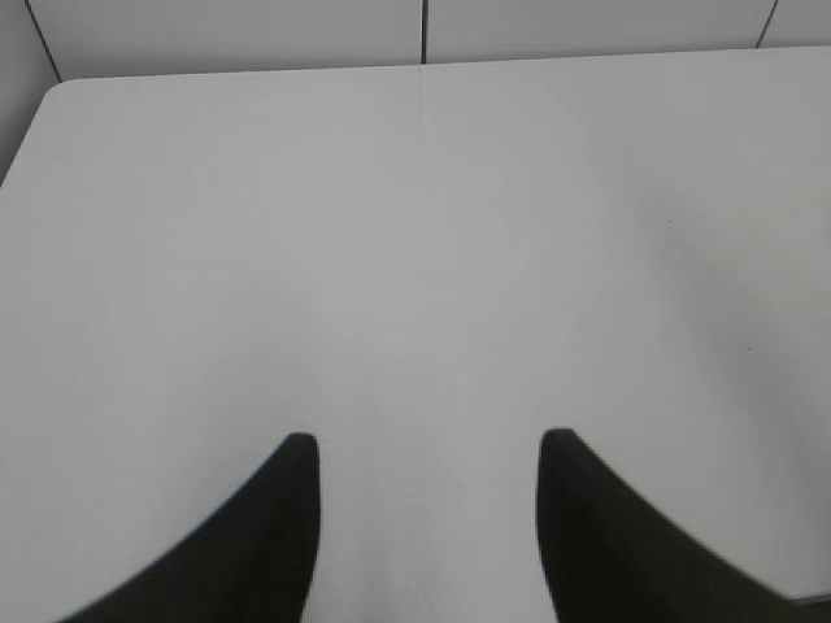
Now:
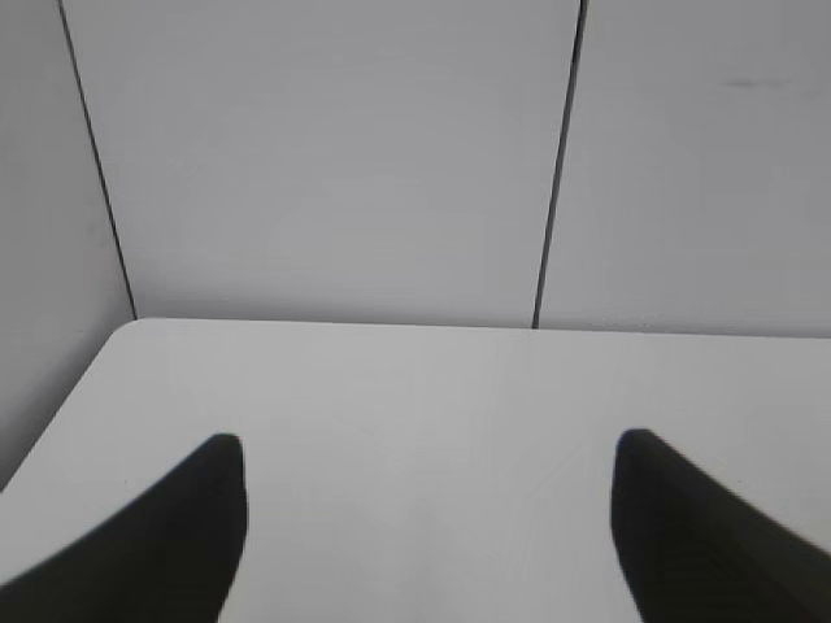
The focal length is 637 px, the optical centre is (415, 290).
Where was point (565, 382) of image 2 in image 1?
[446, 100]
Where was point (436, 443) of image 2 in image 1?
[341, 149]
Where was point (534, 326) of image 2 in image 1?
[423, 61]
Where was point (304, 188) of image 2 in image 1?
out of view
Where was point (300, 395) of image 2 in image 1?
[224, 124]
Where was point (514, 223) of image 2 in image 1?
out of view
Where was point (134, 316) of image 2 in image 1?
[59, 78]
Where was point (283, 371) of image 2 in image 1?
[206, 109]
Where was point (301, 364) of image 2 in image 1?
[221, 102]
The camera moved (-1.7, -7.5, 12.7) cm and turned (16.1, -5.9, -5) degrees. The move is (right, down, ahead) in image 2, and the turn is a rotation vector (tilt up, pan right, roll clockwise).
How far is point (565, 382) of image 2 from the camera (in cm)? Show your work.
Same point in image 1: (446, 100)
Lens distortion: small
Corrected for the turn = (446, 100) rotated by (-16.1, 5.9, 5) degrees = (518, 289)
Shift in y = 289 - 382 = -93 px
Pixels from centre = 289 - 290 = -1 px
Depth = (focal length · move down - pixels from centre · move ahead) / shift = (637 · (-7.5) - (-1) · 12.7) / (-93) = (-4777.5 - (-12.7)) / (-93) = -4764.8 / (-93) = 51.2 cm
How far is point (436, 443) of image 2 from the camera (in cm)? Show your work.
Same point in image 1: (341, 149)
Lens distortion: small
Corrected for the turn = (341, 149) rotated by (-16.1, 5.9, 5) degrees = (413, 328)
Shift in y = 328 - 443 = -115 px
Pixels from centre = 328 - 290 = 38 px
Depth = (focal length · move down - pixels from centre · move ahead) / shift = (637 · (-7.5) - 38 · 12.7) / (-115) = (-4777.5 - 482.6) / (-115) = -5260.1 / (-115) = 45.7 cm
